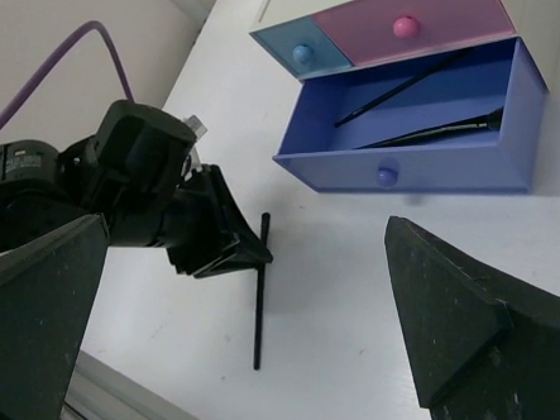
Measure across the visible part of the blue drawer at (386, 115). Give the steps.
Actual size ≈ 23.0 cm
Endpoints: (292, 115), (541, 115)
Size in pixels = 541 − 292 = 249 px
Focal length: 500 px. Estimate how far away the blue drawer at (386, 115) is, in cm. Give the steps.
Distance from the camera = focal length × actual size / size in pixels = 500 × 23.0 / 249 = 46.2 cm
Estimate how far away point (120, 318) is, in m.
0.676
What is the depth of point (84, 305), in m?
0.133
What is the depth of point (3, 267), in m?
0.099
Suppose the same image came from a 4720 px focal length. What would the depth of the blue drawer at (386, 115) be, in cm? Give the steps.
Distance from the camera = focal length × actual size / size in pixels = 4720 × 23.0 / 249 = 436.0 cm
